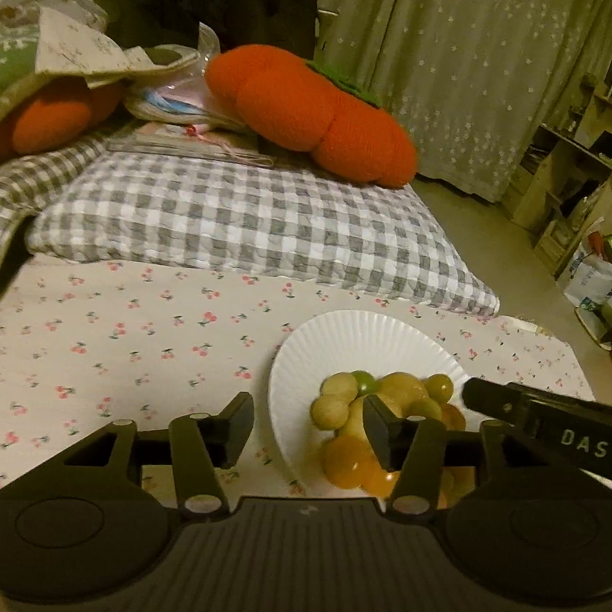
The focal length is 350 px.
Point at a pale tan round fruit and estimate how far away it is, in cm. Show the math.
Position in the image: (330, 412)
Endpoints: (310, 413), (348, 411)
Span in the image = √((348 − 310)² + (413 − 411)²) = 38 px
Real span ≈ 2.6 cm
Distance from the camera = focal length × real span ÷ span in the image = 350 × 2.6 ÷ 38 = 23.9 cm
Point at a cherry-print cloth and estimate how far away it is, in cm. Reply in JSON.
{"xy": [83, 346], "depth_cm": 26.3}
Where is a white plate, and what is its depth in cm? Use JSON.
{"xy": [338, 341], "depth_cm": 29.2}
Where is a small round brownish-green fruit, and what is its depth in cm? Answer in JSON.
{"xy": [438, 386], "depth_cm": 28.1}
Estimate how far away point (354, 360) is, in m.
0.298
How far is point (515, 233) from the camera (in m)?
1.812
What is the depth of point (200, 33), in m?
0.431
